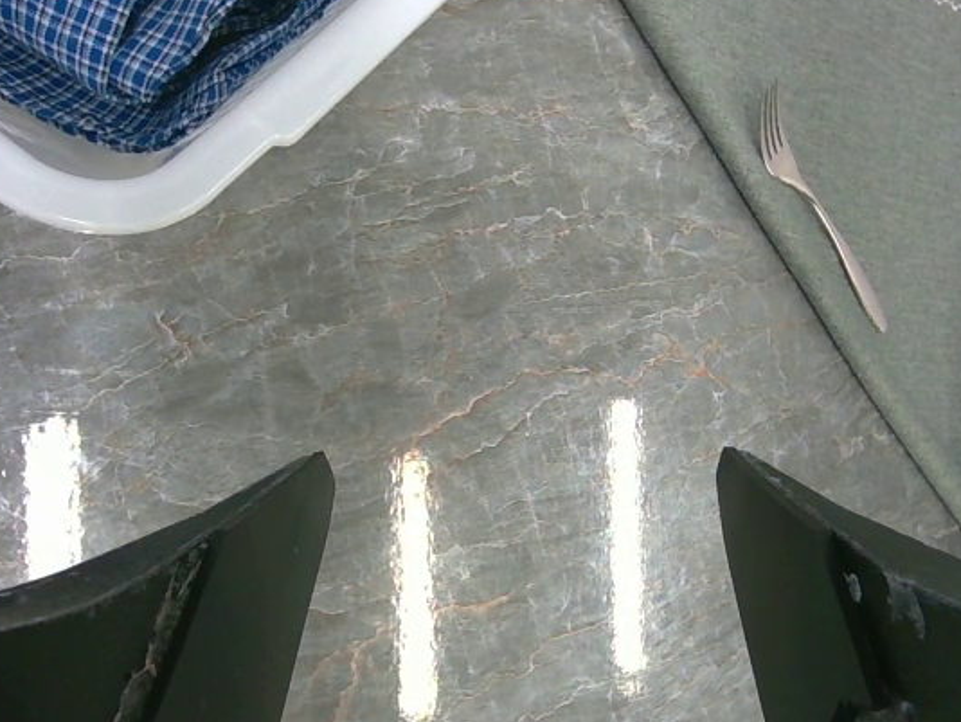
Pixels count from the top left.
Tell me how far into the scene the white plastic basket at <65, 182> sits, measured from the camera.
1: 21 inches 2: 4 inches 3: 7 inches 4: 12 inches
3
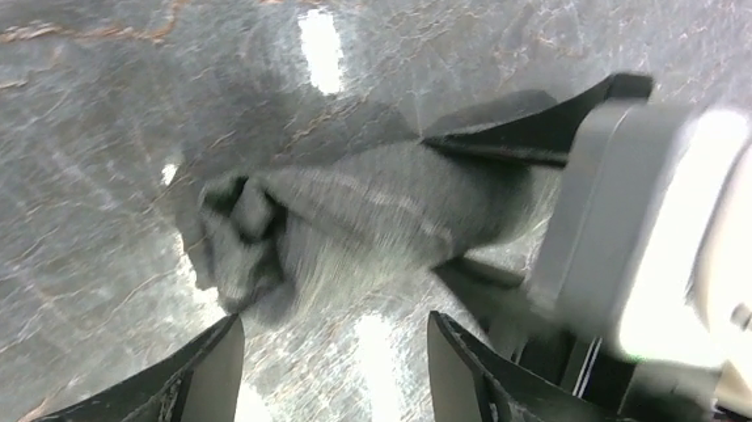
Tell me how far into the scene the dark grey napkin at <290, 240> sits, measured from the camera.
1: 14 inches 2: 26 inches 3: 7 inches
3
